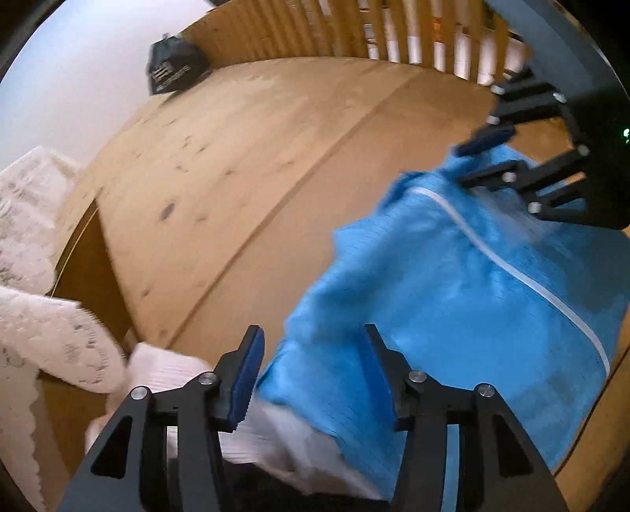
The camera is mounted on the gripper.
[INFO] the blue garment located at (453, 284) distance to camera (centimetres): 13.9
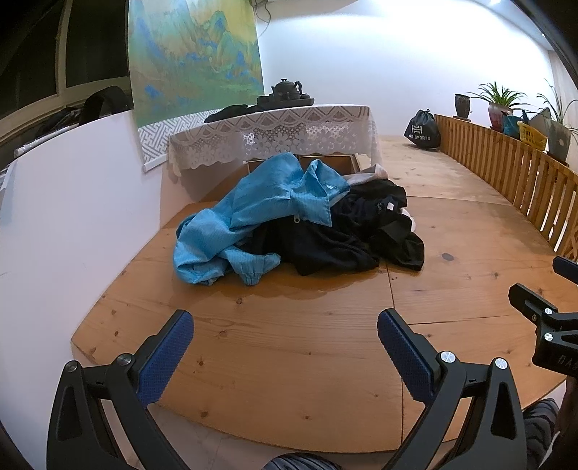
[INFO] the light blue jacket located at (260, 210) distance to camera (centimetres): 41.1
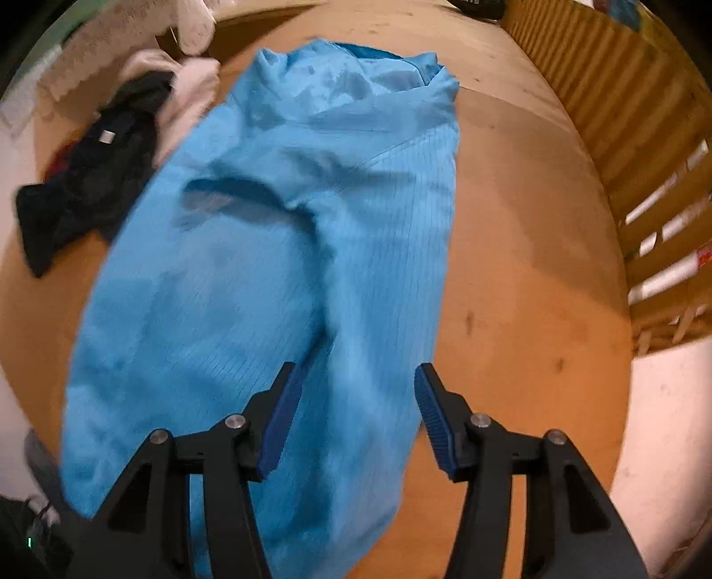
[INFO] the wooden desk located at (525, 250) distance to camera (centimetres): 21.5
